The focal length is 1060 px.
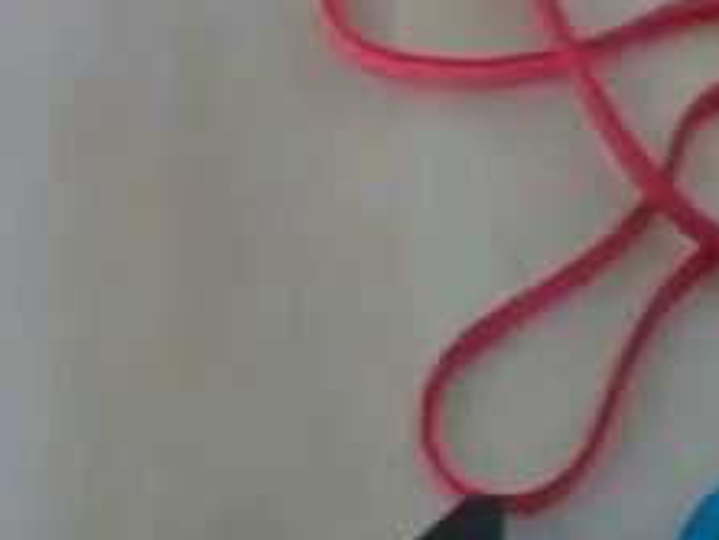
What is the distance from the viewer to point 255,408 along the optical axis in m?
0.12

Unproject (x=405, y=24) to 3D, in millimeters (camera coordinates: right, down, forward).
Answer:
(6, -30, 133)

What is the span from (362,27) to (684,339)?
5.5 cm

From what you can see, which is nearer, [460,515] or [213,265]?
[460,515]

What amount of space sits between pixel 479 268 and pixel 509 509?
0.091ft

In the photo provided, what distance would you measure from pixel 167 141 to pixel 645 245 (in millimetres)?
56

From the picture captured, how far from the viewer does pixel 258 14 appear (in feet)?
0.44

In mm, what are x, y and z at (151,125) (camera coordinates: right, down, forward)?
(-23, -16, 129)

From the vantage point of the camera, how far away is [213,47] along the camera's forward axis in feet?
0.44

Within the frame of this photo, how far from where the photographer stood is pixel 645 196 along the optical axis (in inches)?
4.77

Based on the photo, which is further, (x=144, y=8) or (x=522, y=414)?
(x=144, y=8)

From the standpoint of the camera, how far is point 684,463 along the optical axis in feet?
0.36

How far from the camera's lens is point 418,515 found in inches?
4.29

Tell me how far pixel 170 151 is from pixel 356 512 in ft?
0.16

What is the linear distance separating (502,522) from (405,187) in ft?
0.14

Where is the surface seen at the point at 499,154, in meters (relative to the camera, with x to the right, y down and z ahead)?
(0.017, -0.014, 0.125)

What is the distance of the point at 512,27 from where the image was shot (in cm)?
13.2

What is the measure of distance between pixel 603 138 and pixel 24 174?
0.217 feet

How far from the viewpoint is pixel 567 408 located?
0.11 metres

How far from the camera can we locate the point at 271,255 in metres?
0.12
